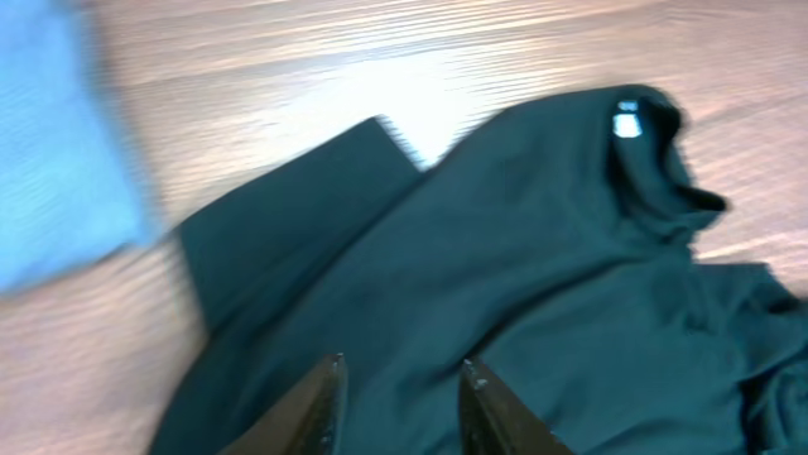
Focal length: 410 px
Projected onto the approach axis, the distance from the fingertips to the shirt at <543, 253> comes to 205 millimetres.
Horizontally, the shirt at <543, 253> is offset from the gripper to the right.
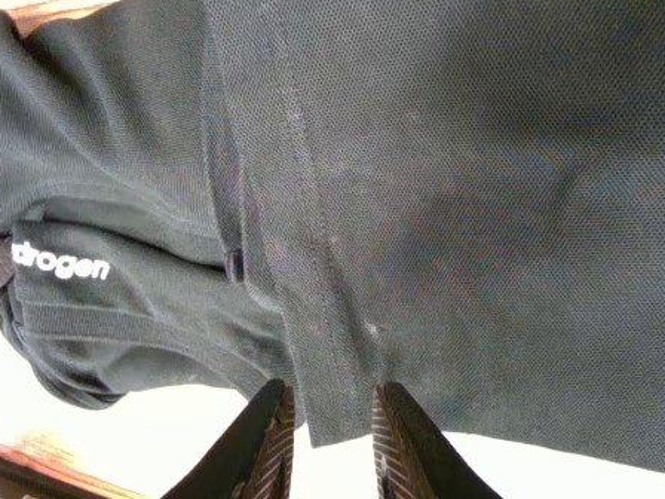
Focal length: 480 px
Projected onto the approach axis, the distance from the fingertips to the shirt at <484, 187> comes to 65 millimetres.
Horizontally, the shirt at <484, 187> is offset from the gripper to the right.
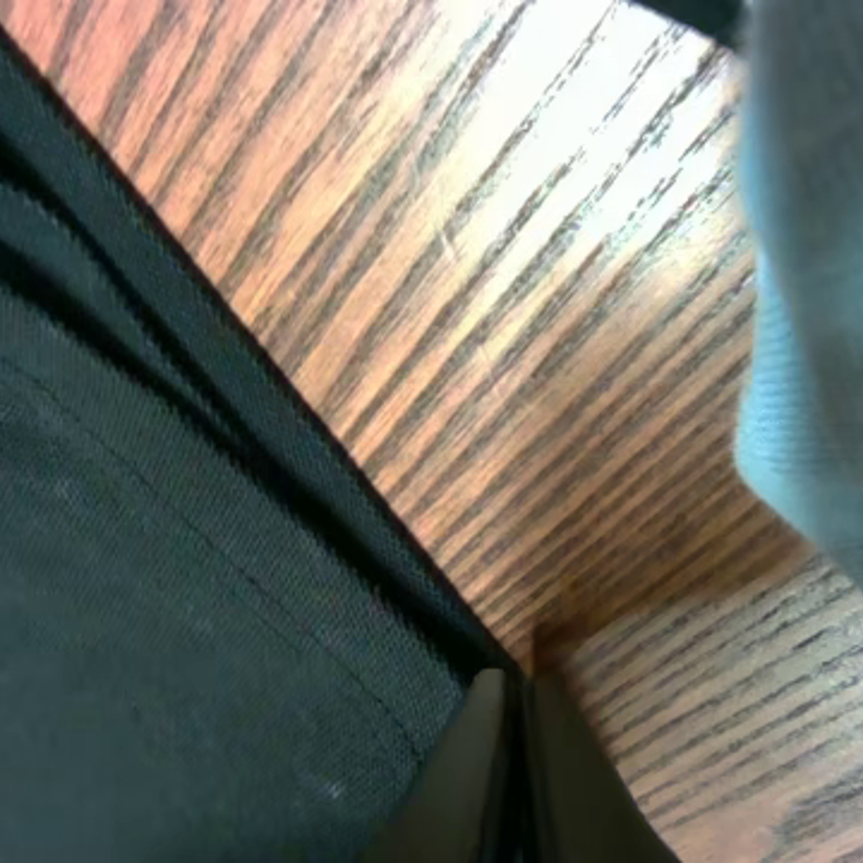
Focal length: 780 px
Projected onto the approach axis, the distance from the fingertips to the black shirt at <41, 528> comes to 34 millimetres.
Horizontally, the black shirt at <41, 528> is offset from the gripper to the left.
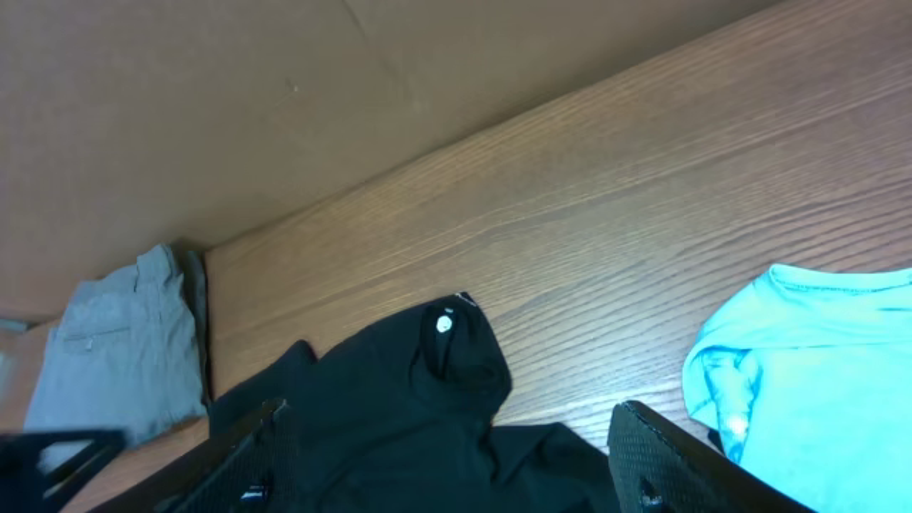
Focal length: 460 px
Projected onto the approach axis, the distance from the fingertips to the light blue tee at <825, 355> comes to 245 millimetres.
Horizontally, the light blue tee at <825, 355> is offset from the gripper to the right.
